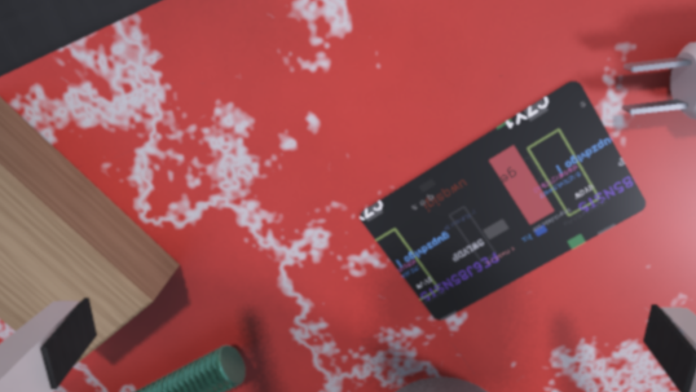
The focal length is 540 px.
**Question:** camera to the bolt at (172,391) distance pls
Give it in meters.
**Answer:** About 0.205 meters from the camera.

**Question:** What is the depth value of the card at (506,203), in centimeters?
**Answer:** Roughly 18.7 centimeters.

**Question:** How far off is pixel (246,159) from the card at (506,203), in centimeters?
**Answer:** Looks like 9.1 centimeters.

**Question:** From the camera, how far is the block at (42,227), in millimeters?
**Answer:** 173 millimeters from the camera.

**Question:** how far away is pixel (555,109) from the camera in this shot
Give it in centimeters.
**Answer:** Maybe 17.4 centimeters.

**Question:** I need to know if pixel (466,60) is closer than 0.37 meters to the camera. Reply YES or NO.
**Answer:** YES

